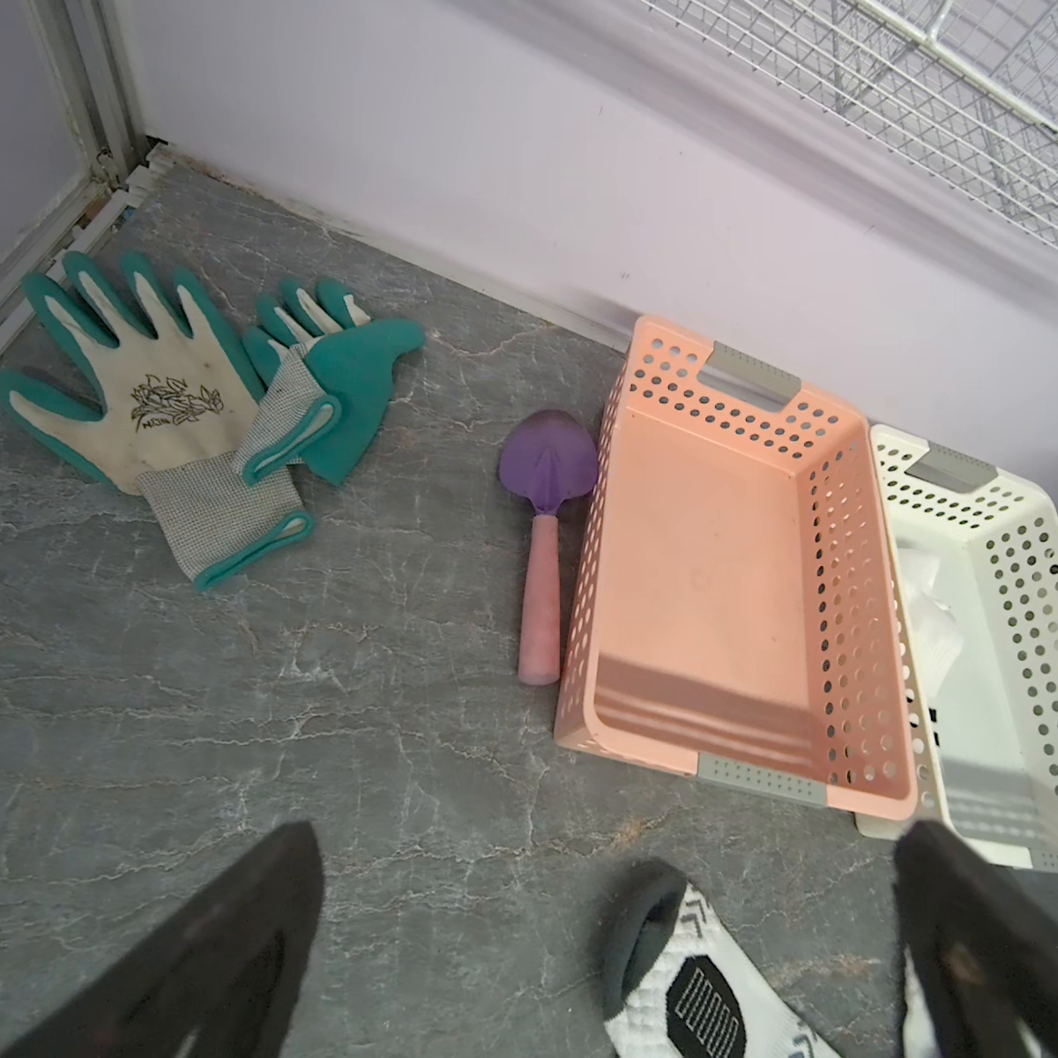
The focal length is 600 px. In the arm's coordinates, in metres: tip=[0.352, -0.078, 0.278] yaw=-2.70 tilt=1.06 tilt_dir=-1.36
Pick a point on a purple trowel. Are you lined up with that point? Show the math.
Purple trowel: pixel (550, 468)
Spot straight below the gripper: (399, 893)
Offset right in the picture ≈ 0.059 m
Offset up in the picture ≈ 0.244 m
Picture right, in the arm's axes = (cos(yaw), sin(yaw)) = (cos(-2.70), sin(-2.70)) = (-0.904, -0.427)
Picture up, in the arm's axes = (-sin(yaw), cos(yaw)) = (0.427, -0.904)
Move = offset right * picture right + offset up * picture up = 0.059 * (-0.904, -0.427) + 0.244 * (0.427, -0.904) = (0.051, -0.246) m
Goal = tip + move = (0.352, -0.078) + (0.051, -0.246) = (0.403, -0.324) m
Length of the move = sqrt(0.051^2 + (-0.246)^2) = 0.251 m
Lined up (within 0.02 m)? 0.251 >= 0.02, so no
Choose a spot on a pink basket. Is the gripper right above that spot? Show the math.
Pink basket: pixel (733, 655)
Spot straight below the gripper: (399, 893)
Offset right in the picture ≈ 0.212 m
Offset up in the picture ≈ 0.143 m
Picture right, in the arm's axes = (cos(yaw), sin(yaw)) = (cos(-2.70), sin(-2.70)) = (-0.904, -0.427)
Picture up, in the arm's axes = (-sin(yaw), cos(yaw)) = (0.427, -0.904)
Move = offset right * picture right + offset up * picture up = 0.212 * (-0.904, -0.427) + 0.143 * (0.427, -0.904) = (-0.131, -0.220) m
Goal = tip + move = (0.352, -0.078) + (-0.131, -0.220) = (0.221, -0.298) m
Length of the move = sqrt((-0.131)^2 + (-0.220)^2) = 0.256 m
Lined up (within 0.02 m)? 0.256 >= 0.02, so no
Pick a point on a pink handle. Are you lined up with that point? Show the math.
Pink handle: pixel (539, 633)
Spot straight below the gripper: (399, 893)
Offset right in the picture ≈ 0.059 m
Offset up in the picture ≈ 0.130 m
Picture right, in the arm's axes = (cos(yaw), sin(yaw)) = (cos(-2.70), sin(-2.70)) = (-0.904, -0.427)
Picture up, in the arm's axes = (-sin(yaw), cos(yaw)) = (0.427, -0.904)
Move = offset right * picture right + offset up * picture up = 0.059 * (-0.904, -0.427) + 0.130 * (0.427, -0.904) = (0.002, -0.143) m
Goal = tip + move = (0.352, -0.078) + (0.002, -0.143) = (0.354, -0.221) m
Length of the move = sqrt(0.002^2 + (-0.143)^2) = 0.143 m
Lined up (within 0.02 m)? 0.143 >= 0.02, so no
